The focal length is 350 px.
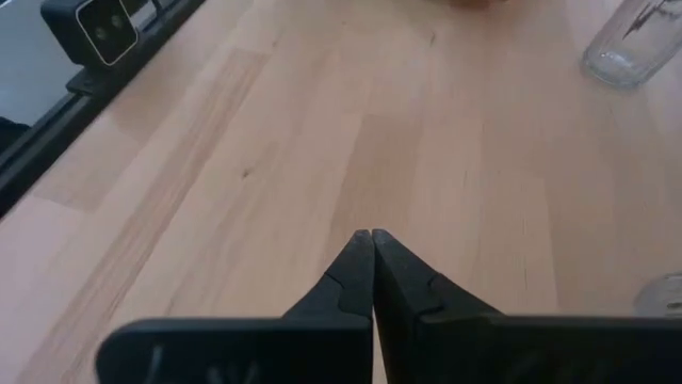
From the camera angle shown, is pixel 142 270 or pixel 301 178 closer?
pixel 142 270

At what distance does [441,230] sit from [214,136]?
0.556ft

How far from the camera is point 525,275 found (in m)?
0.20

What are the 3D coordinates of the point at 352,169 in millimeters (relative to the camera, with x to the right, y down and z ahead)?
(9, -15, 238)

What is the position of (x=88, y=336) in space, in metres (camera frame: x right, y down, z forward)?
(-0.125, 0.073, 0.170)

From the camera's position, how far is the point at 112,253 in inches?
7.63

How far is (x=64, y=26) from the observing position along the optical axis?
0.23 m

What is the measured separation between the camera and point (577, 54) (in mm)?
336

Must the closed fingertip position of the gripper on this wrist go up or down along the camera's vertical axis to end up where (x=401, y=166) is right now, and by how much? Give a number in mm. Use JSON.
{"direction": "up", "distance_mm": 35}

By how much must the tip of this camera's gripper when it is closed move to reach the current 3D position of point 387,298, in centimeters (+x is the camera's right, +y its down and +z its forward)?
(0.1, 0.7, -2.8)

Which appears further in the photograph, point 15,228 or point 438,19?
point 438,19

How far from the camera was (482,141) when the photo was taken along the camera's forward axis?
0.860 ft

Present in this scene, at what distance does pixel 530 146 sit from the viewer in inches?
10.37

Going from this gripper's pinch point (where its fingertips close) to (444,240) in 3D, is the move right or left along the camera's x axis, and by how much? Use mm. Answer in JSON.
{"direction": "right", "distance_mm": 55}

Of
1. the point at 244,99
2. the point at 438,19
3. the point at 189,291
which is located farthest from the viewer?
the point at 438,19

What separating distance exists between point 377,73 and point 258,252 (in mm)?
187

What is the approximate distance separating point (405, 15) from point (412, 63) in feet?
0.25

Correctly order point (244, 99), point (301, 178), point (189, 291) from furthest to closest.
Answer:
point (244, 99) → point (301, 178) → point (189, 291)

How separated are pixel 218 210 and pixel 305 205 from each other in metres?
0.05

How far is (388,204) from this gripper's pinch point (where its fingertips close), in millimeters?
118

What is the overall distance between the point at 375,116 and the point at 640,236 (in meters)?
0.20

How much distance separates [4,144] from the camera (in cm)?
22.7

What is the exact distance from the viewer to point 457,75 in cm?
30.4

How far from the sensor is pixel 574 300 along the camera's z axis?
0.652 feet

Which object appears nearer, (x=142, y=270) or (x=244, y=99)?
(x=142, y=270)

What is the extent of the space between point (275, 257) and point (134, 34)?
21.7 centimetres

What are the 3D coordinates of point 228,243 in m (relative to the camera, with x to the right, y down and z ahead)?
(-0.065, 0.031, 0.202)
